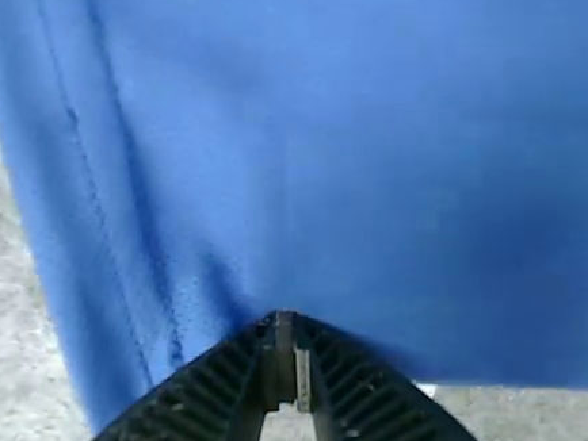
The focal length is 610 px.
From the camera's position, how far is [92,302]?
0.123m

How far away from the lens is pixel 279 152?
0.111 m

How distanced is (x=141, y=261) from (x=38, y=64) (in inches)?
1.56

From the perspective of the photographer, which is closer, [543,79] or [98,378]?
[543,79]

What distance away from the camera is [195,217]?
0.381 ft

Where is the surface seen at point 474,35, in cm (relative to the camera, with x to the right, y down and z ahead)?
(3.0, -3.1, 10.3)

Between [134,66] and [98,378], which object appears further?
[98,378]

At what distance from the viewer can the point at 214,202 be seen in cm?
11.5

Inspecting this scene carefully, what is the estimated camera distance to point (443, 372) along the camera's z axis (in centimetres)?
12.7

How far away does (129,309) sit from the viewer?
125 millimetres

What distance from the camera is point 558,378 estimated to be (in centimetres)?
13.0

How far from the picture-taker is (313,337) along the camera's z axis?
4.56 inches

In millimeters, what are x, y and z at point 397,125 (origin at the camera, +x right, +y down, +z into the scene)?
(18, -17, 109)

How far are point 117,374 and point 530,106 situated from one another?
97 millimetres

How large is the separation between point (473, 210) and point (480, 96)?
2.1 centimetres

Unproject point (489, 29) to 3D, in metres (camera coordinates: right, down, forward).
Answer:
(0.033, -0.032, 0.103)

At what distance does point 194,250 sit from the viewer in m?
0.119

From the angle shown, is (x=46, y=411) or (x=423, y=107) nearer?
(x=423, y=107)

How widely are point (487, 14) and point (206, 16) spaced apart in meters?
0.046

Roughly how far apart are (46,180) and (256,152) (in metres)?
0.039

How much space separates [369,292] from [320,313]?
0.42 inches
